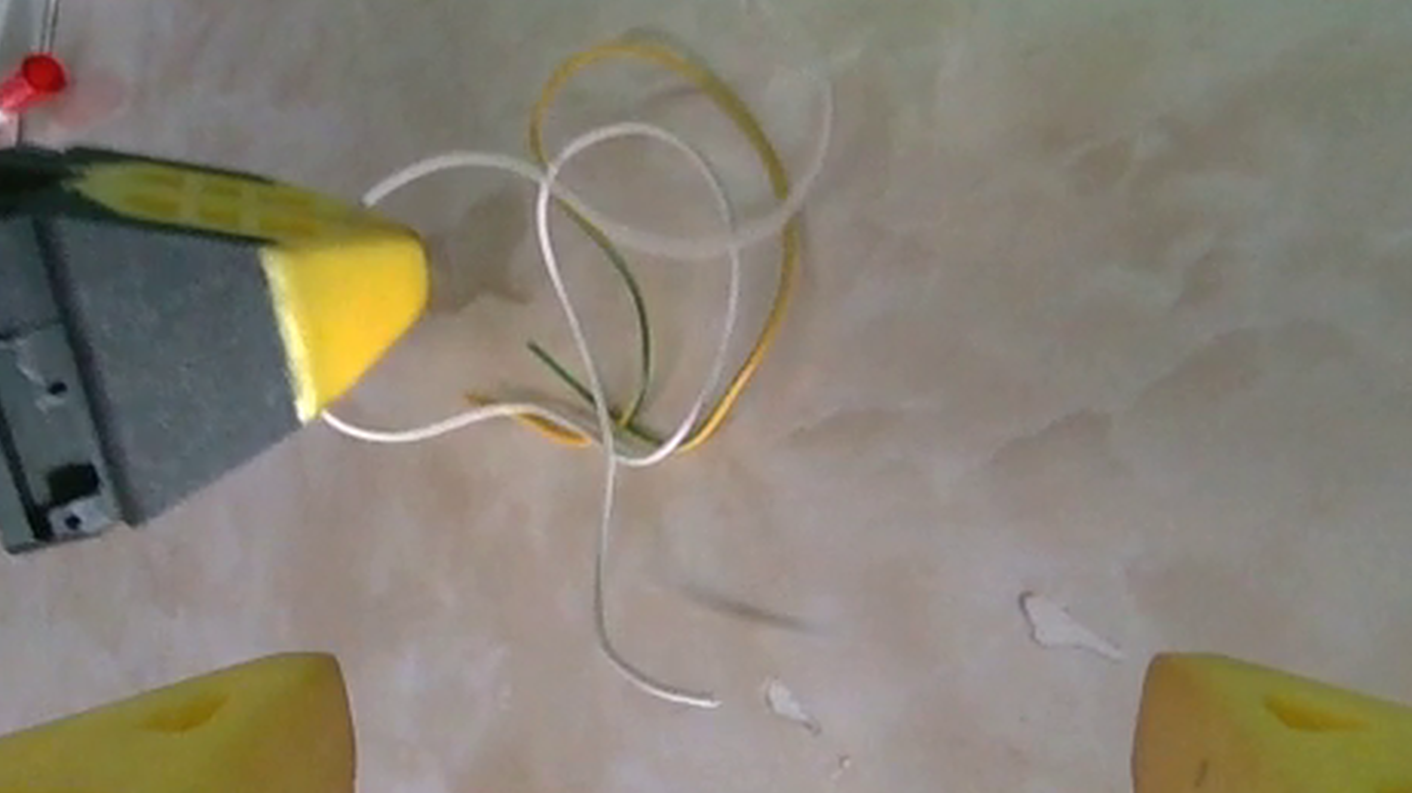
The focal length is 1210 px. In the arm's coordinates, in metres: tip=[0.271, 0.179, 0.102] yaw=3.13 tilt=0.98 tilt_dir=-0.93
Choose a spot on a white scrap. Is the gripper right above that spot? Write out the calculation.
White scrap: pixel (1067, 629)
Spot straight below the gripper: (1204, 660)
Gap right in the image ≈ -0.019 m
Gap up in the image ≈ 0.004 m
Image right, in the arm's axes = (cos(yaw), sin(yaw)) = (cos(3.13), sin(3.13)) = (-1.000, 0.012)
Image up, in the arm's axes = (-sin(yaw), cos(yaw)) = (-0.012, -1.000)
Move = gap right × image right + gap up × image up = -0.019 × (-1.000, 0.012) + 0.004 × (-0.012, -1.000) = (0.019, -0.004) m
Goal = tip + move = (0.271, 0.179) + (0.019, -0.004) = (0.290, 0.175) m
Distance to move = √(0.019² + (-0.004)²) = 0.019 m
Lined up (within 0.02 m)? 0.019 < 0.02, so yes
